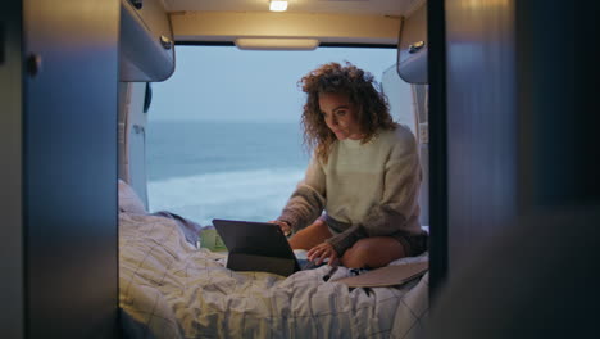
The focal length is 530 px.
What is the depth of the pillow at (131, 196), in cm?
346.8
